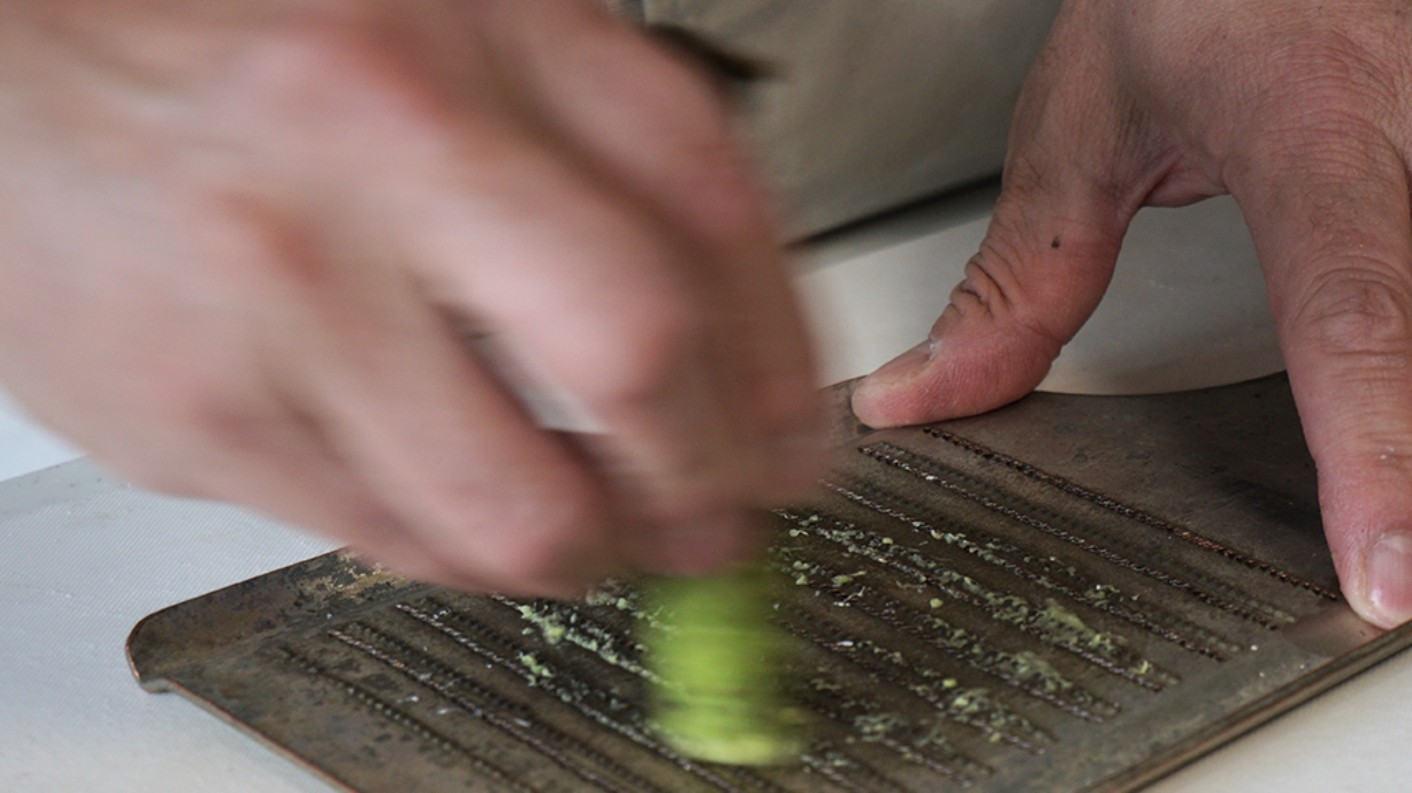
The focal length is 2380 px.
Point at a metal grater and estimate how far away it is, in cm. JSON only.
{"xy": [908, 674], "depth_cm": 31.9}
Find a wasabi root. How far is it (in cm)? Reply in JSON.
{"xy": [720, 669], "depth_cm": 32.1}
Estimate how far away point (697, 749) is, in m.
0.306
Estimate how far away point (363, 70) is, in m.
0.241
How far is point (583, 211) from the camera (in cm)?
24.3
